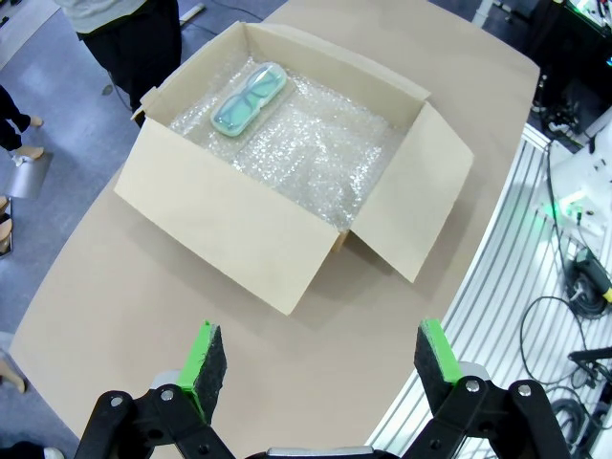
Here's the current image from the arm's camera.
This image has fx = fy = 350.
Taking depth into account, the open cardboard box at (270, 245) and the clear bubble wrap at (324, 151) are 20.5 centimetres apart.
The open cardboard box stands 10.6 centimetres high.
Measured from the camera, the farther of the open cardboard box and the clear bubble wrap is the clear bubble wrap.
